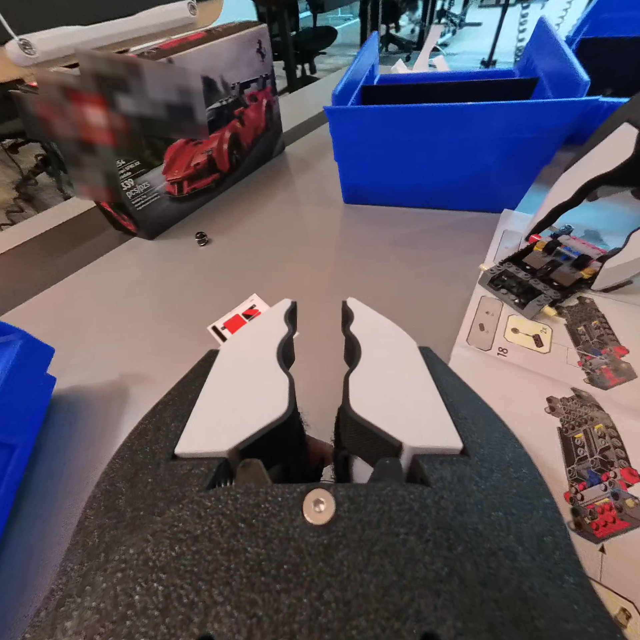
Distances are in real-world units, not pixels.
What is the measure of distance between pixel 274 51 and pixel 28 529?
3.065 m

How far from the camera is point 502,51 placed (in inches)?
108.62

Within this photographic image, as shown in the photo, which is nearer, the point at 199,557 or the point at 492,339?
the point at 199,557

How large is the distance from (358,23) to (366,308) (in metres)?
6.462

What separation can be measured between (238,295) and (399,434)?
22.1 centimetres

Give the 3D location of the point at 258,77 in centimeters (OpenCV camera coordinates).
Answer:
(-7.9, -31.1, 34.4)

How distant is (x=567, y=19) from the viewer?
1.448 metres

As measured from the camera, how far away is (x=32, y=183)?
2.130 metres

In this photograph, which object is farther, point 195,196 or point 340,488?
point 195,196

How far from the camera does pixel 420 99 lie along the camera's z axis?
331 millimetres

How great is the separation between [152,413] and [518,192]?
0.346 metres

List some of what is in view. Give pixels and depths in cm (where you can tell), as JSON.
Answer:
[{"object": "chassis", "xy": [540, 277], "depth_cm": 22.0}, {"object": "lego set box", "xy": [194, 138]}, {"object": "booklet", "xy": [519, 367], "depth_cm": 18.6}, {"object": "small sticker sheet", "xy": [239, 320]}, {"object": "large blue bin", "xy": [450, 145], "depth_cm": 24.5}]

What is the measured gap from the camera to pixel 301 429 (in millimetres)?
175

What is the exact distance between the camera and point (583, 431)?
159mm

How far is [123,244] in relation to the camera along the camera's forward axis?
32.7 centimetres

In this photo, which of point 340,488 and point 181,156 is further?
point 181,156

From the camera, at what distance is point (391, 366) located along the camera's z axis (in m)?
0.086

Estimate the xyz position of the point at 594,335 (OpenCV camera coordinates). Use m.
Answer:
(0.198, 0.011, 0.193)
